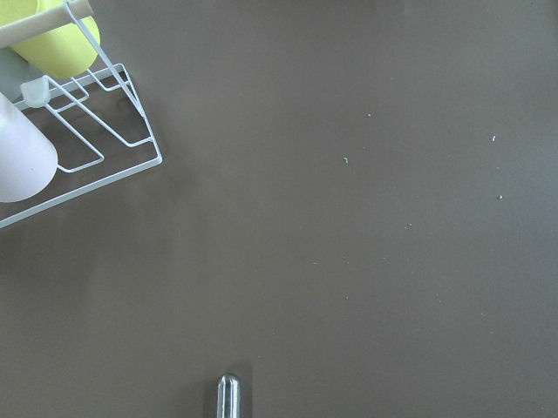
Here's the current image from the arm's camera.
how far away is pixel (439,83) from the camera in this shot
(Unit: cm) Roughly is fine. Digits only.
Answer: 49
Would pixel (25,34) be more than 20 centimetres from the camera in this shot? Write 1 for yes and 0 for no.
Answer: 1
Tell me the distance from the viewpoint to pixel (5,299). (Unit: cm) Roughly is fine. Digits only.
Answer: 43
What's the distance to pixel (202,110) from the camera position (cm)? Roughly is fine. Digits only.
Answer: 48
Compute the depth of pixel (205,239) in camera coordinates. (Unit: cm) Roughly is fine. Digits only.
Answer: 44
If you stretched a string from pixel (439,83) straight to pixel (5,299), how long would it be (cm)? Roughly is fine. Digits only.
Answer: 55
When you look at this picture and think about how far things are from the camera, which would you say is nearer, pixel (109,84) or pixel (122,367)?
Answer: pixel (122,367)
